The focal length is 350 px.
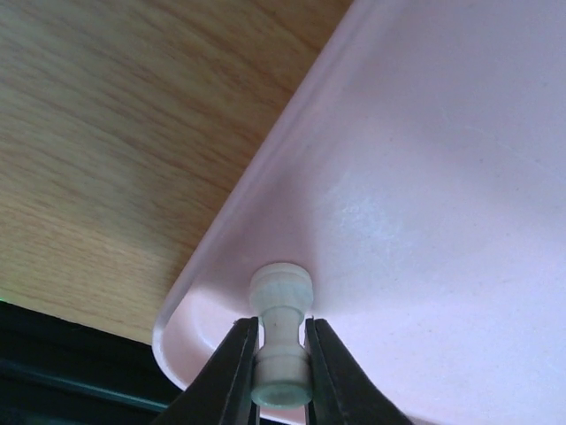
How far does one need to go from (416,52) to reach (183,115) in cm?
4.6

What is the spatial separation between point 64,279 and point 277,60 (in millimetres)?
82

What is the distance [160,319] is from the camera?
0.278 ft

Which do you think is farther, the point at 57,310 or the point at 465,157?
the point at 57,310

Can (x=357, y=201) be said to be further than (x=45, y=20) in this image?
Yes

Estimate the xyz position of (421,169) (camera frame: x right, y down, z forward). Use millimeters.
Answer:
(32, -10, 78)

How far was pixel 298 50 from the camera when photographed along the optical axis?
0.210ft

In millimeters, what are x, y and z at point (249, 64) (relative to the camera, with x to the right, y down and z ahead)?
(-6, -28, 65)

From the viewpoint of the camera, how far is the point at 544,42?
0.063 m

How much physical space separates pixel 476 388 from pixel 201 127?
14.1 cm

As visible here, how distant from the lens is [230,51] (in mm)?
64

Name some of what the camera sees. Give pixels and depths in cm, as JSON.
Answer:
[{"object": "tray", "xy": [424, 177], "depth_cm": 7.9}]

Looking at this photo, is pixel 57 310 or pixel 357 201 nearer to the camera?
pixel 357 201

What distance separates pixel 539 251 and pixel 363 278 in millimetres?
48

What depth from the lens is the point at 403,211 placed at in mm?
84

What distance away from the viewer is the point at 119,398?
5.42 inches

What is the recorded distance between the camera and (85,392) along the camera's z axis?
0.442 ft

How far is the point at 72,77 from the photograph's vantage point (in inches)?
2.58
